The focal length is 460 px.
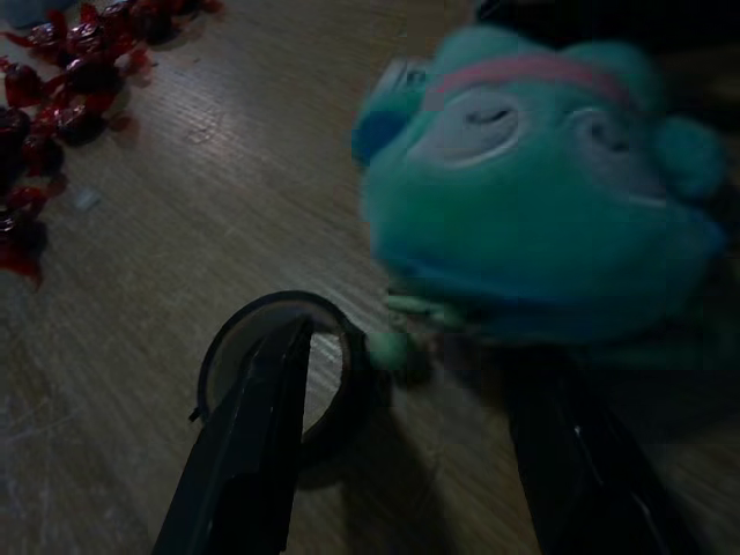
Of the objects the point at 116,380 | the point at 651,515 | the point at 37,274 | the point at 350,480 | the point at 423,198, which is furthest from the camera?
the point at 37,274

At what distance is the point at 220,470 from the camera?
0.066 metres

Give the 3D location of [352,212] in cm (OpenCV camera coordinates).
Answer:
(-0.6, -2.1, 14.8)

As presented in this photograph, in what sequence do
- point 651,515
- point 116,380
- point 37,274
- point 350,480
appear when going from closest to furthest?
point 651,515
point 350,480
point 116,380
point 37,274

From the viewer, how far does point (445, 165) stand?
3.21 inches

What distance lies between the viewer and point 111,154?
20.5 centimetres

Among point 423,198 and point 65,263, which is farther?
point 65,263

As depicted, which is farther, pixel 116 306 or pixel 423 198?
pixel 116 306

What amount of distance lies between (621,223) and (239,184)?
13.3 cm

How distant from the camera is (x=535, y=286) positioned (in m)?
0.074

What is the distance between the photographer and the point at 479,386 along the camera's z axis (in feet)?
0.370

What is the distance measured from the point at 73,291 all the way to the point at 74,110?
105 mm

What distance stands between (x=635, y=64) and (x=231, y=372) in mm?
122

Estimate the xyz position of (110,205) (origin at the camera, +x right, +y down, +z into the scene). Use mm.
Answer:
(-105, -30, 189)

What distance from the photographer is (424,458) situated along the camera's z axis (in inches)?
4.23

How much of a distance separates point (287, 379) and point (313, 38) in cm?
16.7

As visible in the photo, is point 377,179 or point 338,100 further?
point 338,100

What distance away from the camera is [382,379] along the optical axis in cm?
12.1

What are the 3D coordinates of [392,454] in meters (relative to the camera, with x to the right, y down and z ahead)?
(0.005, 0.042, 0.111)

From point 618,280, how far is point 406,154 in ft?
0.137

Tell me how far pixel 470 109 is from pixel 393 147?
17 mm

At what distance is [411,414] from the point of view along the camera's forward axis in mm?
114

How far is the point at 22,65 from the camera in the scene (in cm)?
24.8
